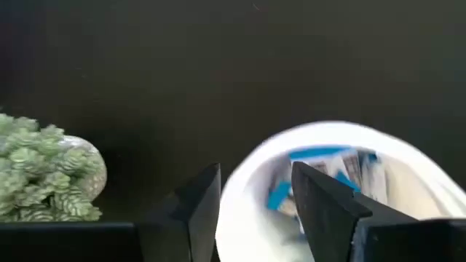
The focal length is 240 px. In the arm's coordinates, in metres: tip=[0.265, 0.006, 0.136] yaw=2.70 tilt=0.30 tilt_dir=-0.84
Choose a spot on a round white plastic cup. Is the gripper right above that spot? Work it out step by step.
Round white plastic cup: pixel (253, 229)
Spot straight below the gripper: (272, 146)
Offset right in the image ≈ -0.015 m
Offset up in the image ≈ -0.078 m
Image right, in the arm's axes = (cos(yaw), sin(yaw)) = (cos(2.70), sin(2.70)) = (-0.904, 0.427)
Image up, in the arm's axes = (-sin(yaw), cos(yaw)) = (-0.427, -0.904)
Move = offset right × image right + offset up × image up = -0.015 × (-0.904, 0.427) + (-0.078) × (-0.427, -0.904) = (0.047, 0.064) m
Target = tip + move = (0.265, 0.006) + (0.047, 0.064) = (0.312, 0.070) m
Distance to move = √(0.047² + 0.064²) = 0.079 m
Lined up (within 0.02 m)? 0.079 ≥ 0.02, so no
